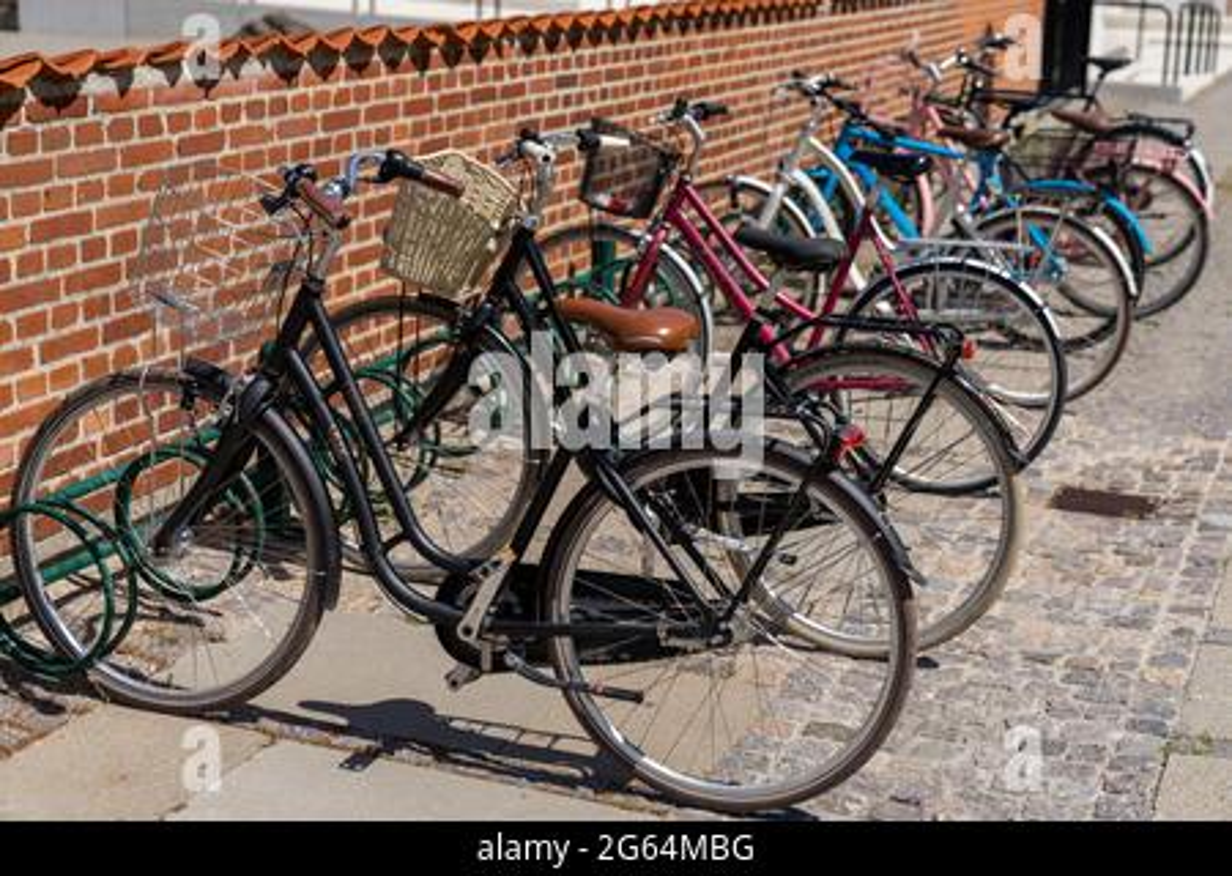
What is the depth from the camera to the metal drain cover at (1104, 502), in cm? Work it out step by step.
Edges: (1051, 497), (1158, 508)
True span across the view ~ 35.9 cm
Apparent span = sqrt((1158 - 1051)**2 + (508 - 497)**2) = 108 px
Focal length ~ 1980 px
Distance = focal length * true span / apparent span = 1980 * 35.9 / 108 = 658.2 cm
